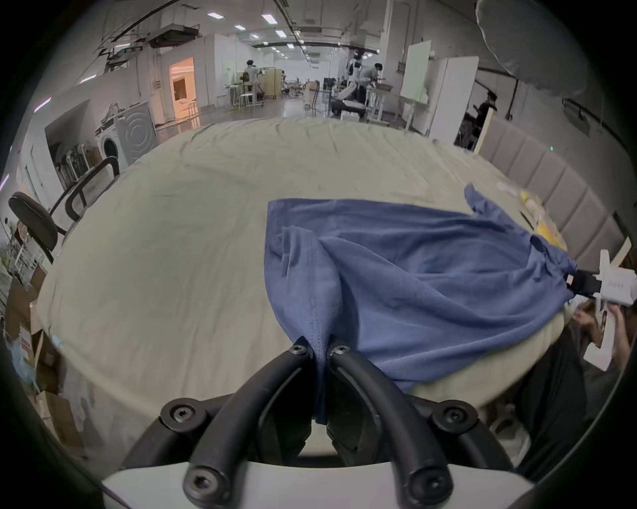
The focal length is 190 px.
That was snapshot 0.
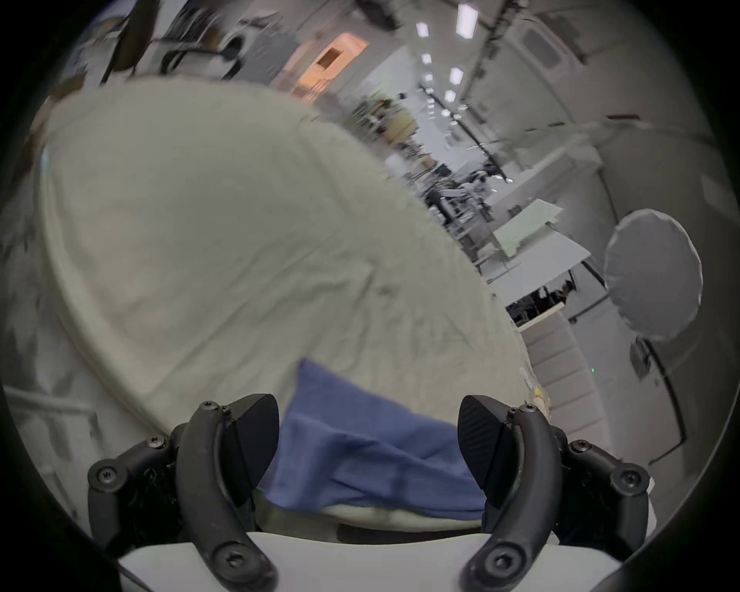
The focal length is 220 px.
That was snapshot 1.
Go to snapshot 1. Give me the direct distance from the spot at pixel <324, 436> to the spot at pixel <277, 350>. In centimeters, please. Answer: 7.5 cm
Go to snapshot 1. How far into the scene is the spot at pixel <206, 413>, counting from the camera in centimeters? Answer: 6.1 cm
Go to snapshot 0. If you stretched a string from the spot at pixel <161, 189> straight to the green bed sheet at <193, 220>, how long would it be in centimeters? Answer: 20.2 cm
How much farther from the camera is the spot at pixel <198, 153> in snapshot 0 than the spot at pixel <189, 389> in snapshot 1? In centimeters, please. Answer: 35.5 cm
